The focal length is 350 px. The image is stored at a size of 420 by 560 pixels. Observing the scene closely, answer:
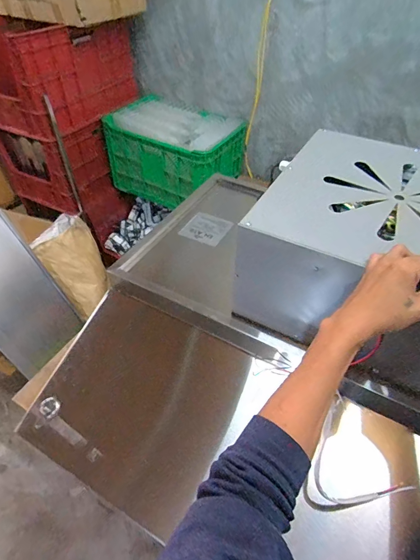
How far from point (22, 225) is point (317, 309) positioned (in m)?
1.336

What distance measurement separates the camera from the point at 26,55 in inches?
43.90

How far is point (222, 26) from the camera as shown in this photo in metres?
1.238

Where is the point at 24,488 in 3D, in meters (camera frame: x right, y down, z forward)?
(-0.717, 0.808, 1.360)

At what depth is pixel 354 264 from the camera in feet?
1.542

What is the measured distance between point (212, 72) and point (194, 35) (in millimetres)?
138

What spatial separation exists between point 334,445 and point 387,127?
42.20 inches

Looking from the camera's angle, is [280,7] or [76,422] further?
[280,7]

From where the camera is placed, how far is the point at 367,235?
51.2 cm

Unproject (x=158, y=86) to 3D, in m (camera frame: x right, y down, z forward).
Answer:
(-0.219, -0.817, 1.485)

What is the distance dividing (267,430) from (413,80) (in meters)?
1.210

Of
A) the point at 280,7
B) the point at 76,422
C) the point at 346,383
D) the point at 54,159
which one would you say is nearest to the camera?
the point at 346,383

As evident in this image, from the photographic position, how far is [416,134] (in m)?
1.185

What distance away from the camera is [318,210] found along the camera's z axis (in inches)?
22.59

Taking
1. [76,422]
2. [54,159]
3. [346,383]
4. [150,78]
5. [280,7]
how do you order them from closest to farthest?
[346,383], [76,422], [280,7], [54,159], [150,78]

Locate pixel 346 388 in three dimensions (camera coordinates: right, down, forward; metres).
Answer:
(0.227, 0.179, 0.583)

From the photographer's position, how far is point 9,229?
1328 mm

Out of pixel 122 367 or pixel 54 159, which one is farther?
pixel 54 159

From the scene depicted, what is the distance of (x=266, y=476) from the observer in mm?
320

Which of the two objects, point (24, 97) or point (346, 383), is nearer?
point (346, 383)

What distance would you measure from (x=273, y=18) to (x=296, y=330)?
1.080 metres

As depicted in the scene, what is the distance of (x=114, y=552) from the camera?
3.885ft

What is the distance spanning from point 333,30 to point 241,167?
0.544 metres
